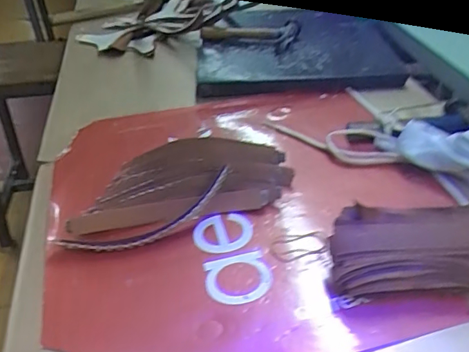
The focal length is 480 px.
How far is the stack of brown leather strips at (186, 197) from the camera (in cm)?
48.9
